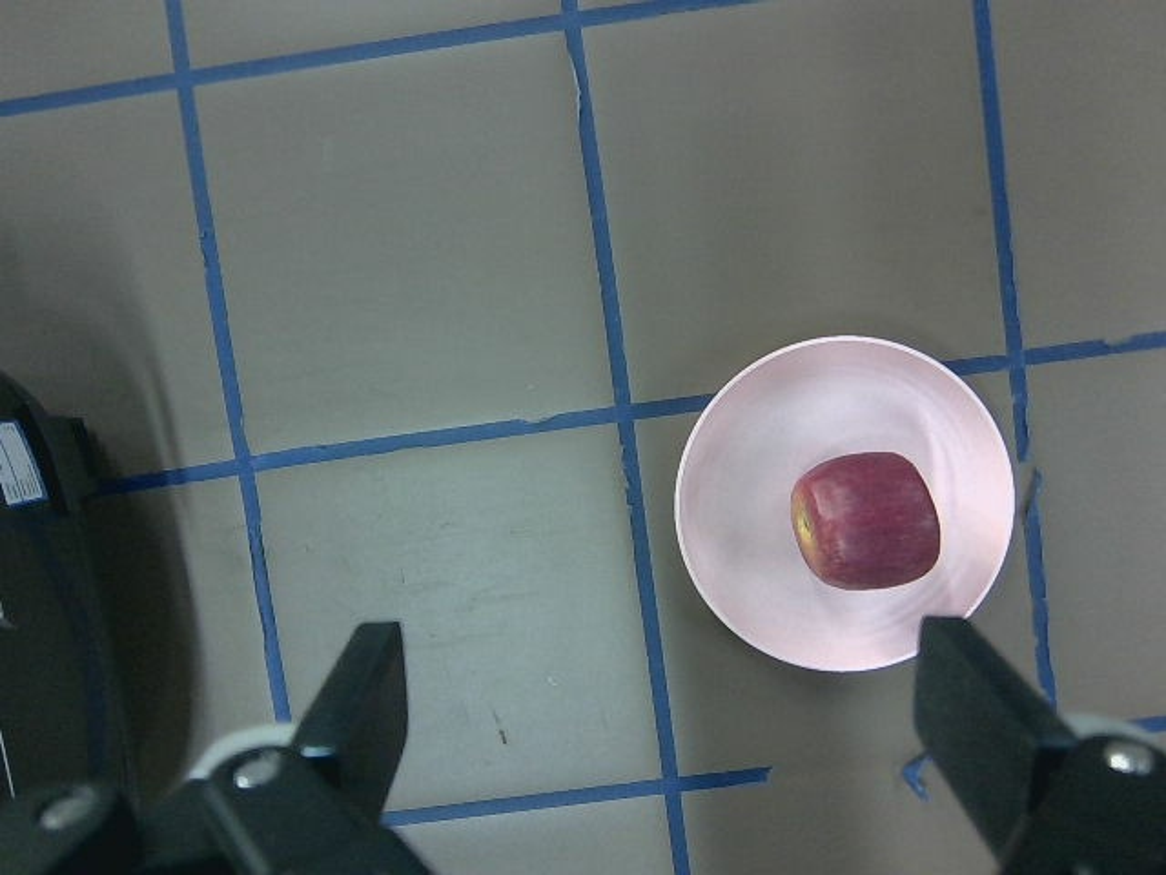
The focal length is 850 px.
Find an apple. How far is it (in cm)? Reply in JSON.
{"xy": [869, 522], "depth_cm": 44.4}
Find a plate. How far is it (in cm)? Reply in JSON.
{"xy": [766, 584], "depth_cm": 51.9}
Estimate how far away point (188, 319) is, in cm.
52.3
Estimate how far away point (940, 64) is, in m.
0.51
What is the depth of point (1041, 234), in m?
0.51
